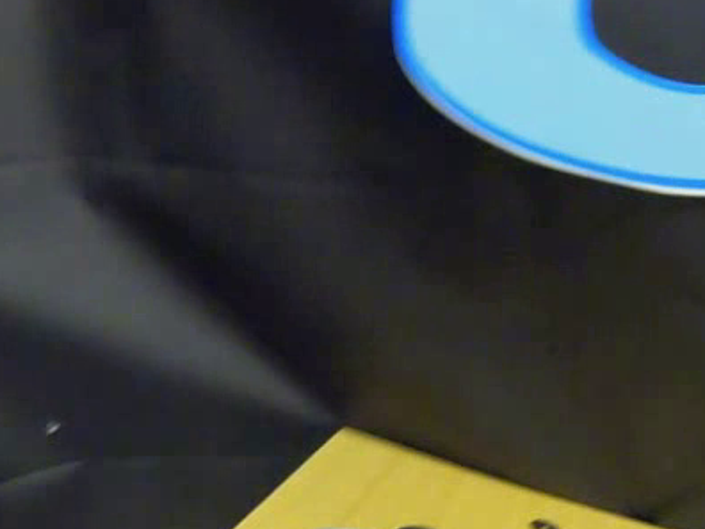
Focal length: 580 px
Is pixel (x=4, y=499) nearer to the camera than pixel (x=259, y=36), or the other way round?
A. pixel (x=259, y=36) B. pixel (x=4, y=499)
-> A
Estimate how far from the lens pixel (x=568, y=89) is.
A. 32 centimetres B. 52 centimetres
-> A
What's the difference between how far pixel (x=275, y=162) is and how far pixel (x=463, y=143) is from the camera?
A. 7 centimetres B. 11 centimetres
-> A
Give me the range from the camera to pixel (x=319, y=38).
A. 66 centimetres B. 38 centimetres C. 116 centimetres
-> B
